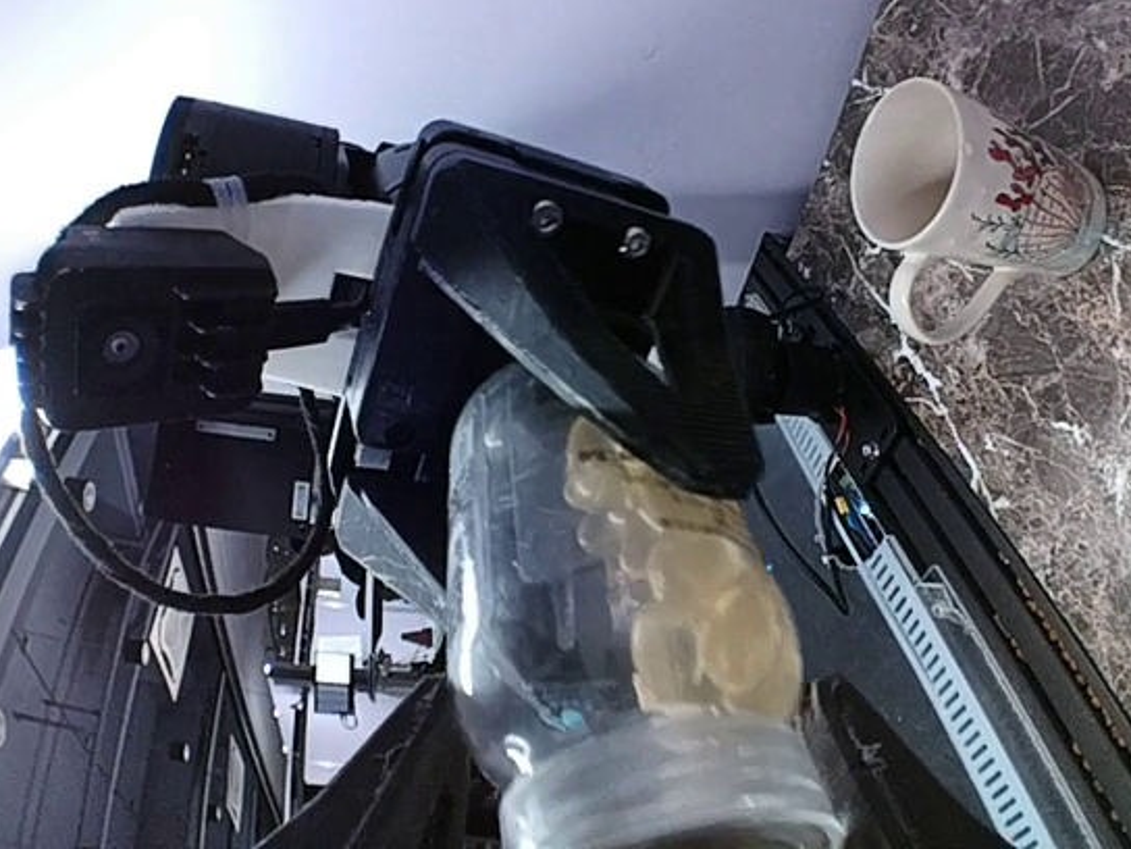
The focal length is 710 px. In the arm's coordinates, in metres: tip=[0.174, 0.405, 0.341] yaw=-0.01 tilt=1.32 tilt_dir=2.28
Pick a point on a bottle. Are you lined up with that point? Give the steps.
Bottle: at (628, 652)
Going straight down, the gripper lands: right of the image
Offset right in the image ~ 0.021 m (measured parallel to the ground, though from here the point appears left of the landing spot)
Offset up in the image ~ 0.010 m
Image right, in the arm's axes = (cos(yaw), sin(yaw)) = (cos(-0.01), sin(-0.01)) = (1.000, -0.010)
Image up, in the arm's axes = (-sin(yaw), cos(yaw)) = (0.010, 1.000)
Move = offset right * image right + offset up * image up = 0.021 * (1.000, -0.010) + 0.010 * (0.010, 1.000) = (0.021, 0.010) m
New position = tip + move = (0.174, 0.405) + (0.021, 0.010) = (0.195, 0.415) m
Length of the move = sqrt(0.021**2 + 0.010**2) = 0.023 m
Lined up (within 0.02 m)? 0.023 >= 0.02, so no
